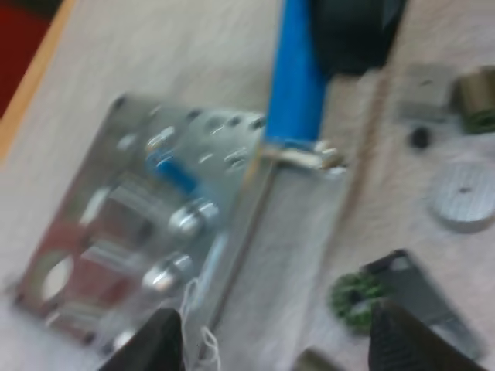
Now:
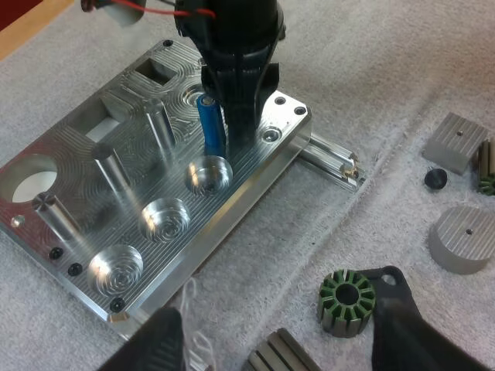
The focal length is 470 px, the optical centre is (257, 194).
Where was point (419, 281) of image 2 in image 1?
[431, 253]
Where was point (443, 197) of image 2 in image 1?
[433, 154]
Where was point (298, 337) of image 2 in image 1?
[332, 348]
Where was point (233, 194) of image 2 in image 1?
[222, 234]
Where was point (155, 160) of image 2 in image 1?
[143, 223]
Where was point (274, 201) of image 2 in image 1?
[270, 216]
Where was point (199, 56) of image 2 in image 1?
[154, 103]
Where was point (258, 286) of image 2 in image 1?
[279, 307]
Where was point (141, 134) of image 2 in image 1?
[125, 203]
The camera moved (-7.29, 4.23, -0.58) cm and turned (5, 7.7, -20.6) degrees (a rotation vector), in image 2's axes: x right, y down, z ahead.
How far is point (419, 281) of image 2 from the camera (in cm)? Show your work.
Same point in image 1: (431, 253)
Lens distortion: small
Without the rotation = (431, 253) rotated by (-5, -7.7, 20.6) degrees = (328, 337)
Shift in x = 328 - 419 = -91 px
Pixels from centre = 328 - 257 = 71 px
Depth = (focal length × move right - pixels from centre × move ahead) / shift = (470 × (-7.29) - 71 × (-0.58)) / (-91) = (-3426.3 - (-41.18)) / (-91) = -3385.12 / (-91) = 37.2 cm
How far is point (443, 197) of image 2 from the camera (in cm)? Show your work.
Same point in image 1: (433, 154)
Lens distortion: small
Without the rotation = (433, 154) rotated by (-5, -7.7, 20.6) degrees = (361, 246)
Shift in x = 361 - 443 = -82 px
Pixels from centre = 361 - 257 = 104 px
Depth = (focal length × move right - pixels from centre × move ahead) / shift = (470 × (-7.29) - 104 × (-0.58)) / (-82) = (-3426.3 - (-60.32)) / (-82) = -3365.98 / (-82) = 41.0 cm
